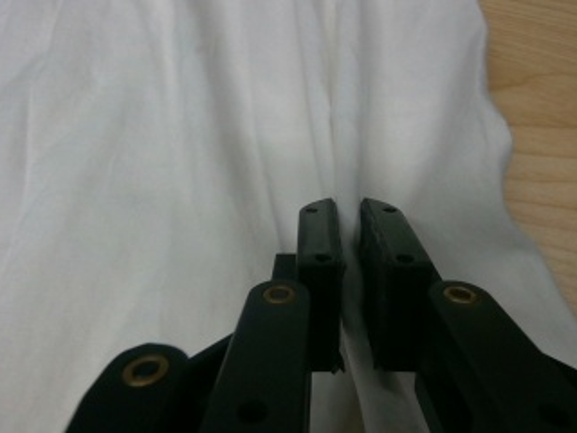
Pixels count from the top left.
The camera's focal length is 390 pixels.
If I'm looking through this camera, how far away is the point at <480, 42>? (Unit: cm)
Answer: Approximately 15.0 cm.
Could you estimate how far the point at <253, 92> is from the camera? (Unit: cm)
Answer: Approximately 17.3 cm.
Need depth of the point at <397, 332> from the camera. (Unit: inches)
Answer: Approximately 3.0 in.
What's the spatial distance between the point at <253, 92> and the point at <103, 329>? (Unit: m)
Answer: Approximately 0.115 m.
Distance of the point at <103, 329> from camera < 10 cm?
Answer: No.
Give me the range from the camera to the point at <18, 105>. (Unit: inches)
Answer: Approximately 7.9 in.
